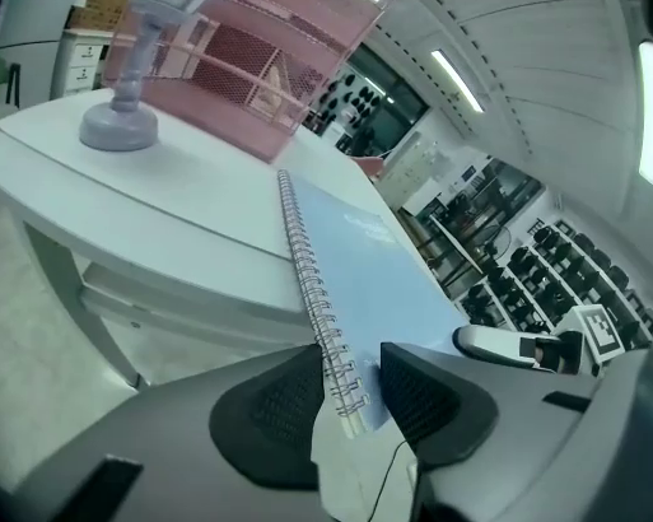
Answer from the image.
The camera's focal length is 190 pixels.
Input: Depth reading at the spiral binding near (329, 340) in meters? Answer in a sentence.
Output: The estimated depth of the spiral binding near (329, 340) from the camera is 0.10m.
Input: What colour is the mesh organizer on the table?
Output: Pink
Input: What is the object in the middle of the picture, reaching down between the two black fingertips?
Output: It is a spiral-bound notebook with a light blue cover.
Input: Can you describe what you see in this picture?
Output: A gripper with black fingertips is at a spiral-bound notebook on the edge of a white table, with a pink mesh organizer behind it and shelves of dark items in the background.
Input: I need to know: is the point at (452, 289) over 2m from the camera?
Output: Yes
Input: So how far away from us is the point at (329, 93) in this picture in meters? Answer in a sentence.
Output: The camera depth at the point at (329, 93) is 3.29m.
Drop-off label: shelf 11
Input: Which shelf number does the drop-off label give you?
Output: The label gives shelf 11.
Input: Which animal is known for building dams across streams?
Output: Beavers are known for building dams across streams.
